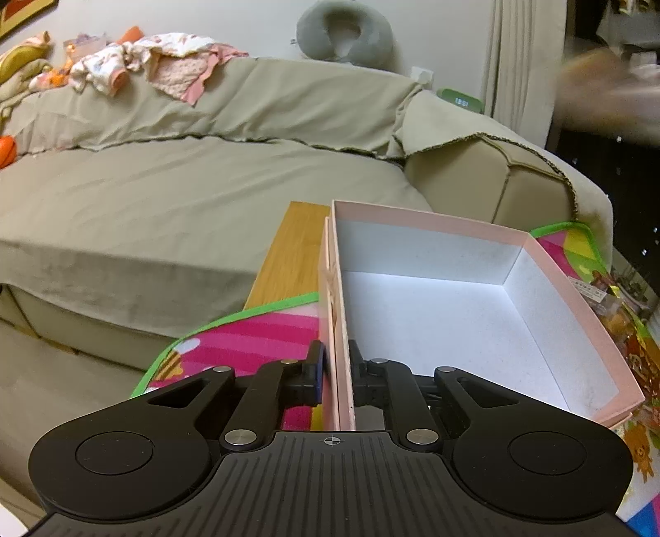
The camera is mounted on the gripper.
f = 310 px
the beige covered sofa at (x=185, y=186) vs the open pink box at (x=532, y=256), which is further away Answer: beige covered sofa
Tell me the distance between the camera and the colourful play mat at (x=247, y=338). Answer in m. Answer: 0.199
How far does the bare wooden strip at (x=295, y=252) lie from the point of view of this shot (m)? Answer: 0.309
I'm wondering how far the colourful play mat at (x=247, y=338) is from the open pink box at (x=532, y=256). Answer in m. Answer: 0.249
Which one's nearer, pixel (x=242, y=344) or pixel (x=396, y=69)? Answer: pixel (x=242, y=344)
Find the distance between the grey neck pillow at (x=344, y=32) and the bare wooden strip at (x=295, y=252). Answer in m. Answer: 0.971
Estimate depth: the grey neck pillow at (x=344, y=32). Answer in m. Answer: 0.834
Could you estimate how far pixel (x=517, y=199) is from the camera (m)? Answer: 0.372
